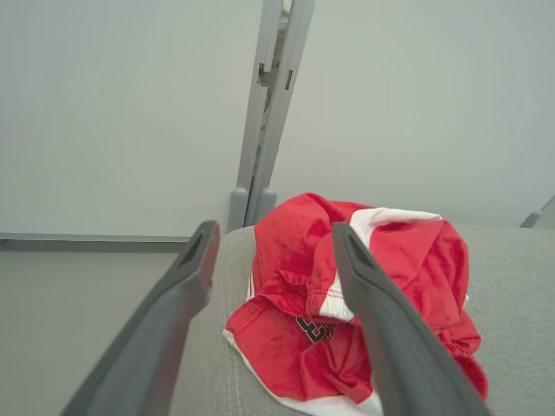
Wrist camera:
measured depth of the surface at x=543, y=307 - 338 millimeters
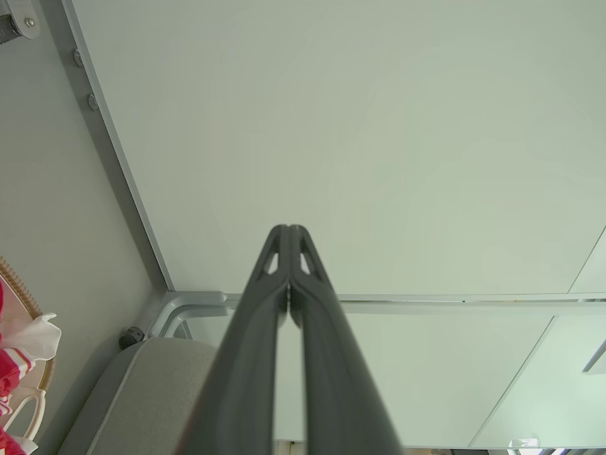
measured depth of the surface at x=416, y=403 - 1228 millimeters
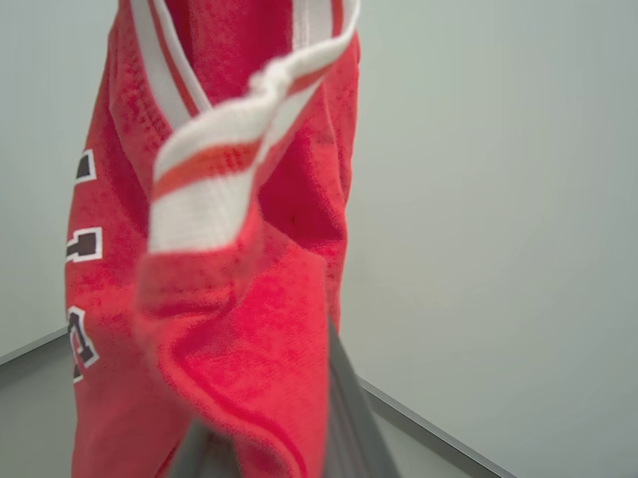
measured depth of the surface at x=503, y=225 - 592 millimeters
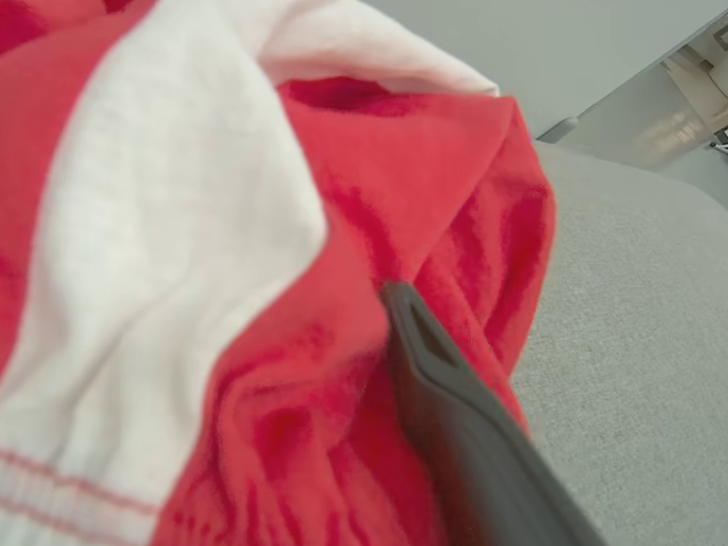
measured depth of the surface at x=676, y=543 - 270 millimeters
